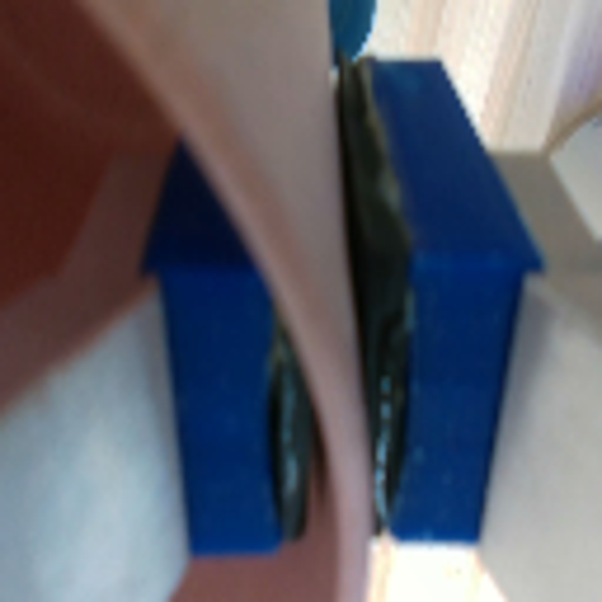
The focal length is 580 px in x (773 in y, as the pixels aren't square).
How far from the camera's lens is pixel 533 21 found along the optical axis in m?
0.62

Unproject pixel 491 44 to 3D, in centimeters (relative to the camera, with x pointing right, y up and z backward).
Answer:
(20.1, 20.2, -62.1)

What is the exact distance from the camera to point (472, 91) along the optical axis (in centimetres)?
63.4

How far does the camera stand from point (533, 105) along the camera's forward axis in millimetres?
644

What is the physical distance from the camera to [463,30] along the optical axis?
61.4 cm

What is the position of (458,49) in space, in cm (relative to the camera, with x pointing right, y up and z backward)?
(16.6, 19.8, -62.0)

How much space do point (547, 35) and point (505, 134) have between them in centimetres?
8.5

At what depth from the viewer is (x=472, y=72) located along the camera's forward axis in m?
0.63

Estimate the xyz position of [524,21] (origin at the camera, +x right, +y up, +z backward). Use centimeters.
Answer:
(23.3, 21.9, -61.6)

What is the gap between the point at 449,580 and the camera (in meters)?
0.85

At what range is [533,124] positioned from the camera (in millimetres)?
650

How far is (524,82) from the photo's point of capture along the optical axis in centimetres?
63.5

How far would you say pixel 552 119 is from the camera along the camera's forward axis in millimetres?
650
